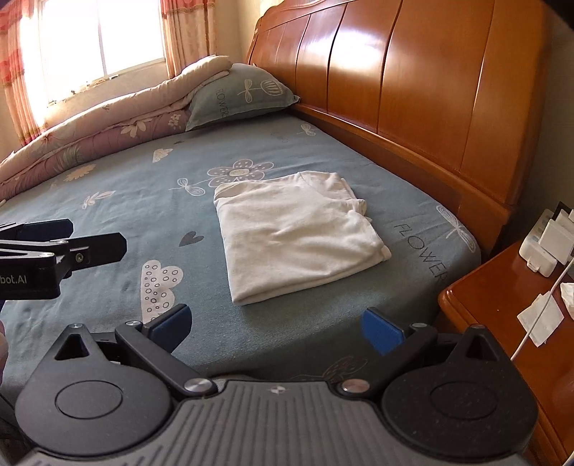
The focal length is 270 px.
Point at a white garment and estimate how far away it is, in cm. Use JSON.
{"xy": [296, 232], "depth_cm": 36.4}
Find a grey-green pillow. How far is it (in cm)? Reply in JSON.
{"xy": [248, 93], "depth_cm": 88.7}
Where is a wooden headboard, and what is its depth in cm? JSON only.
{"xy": [433, 89], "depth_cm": 37.3}
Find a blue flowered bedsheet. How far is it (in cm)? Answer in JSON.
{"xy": [150, 191], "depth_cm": 57.7}
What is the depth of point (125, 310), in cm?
31.6
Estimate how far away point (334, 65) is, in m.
0.655
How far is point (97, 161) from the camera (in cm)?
87.3
